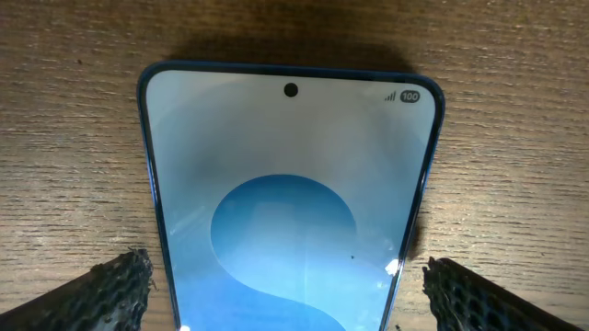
sideways + vertical offset from gripper axis to the phone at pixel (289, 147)
=> 0.1cm to the left / 4.2cm up.
How far back from the lens is the phone?
=> Around 7.8cm.
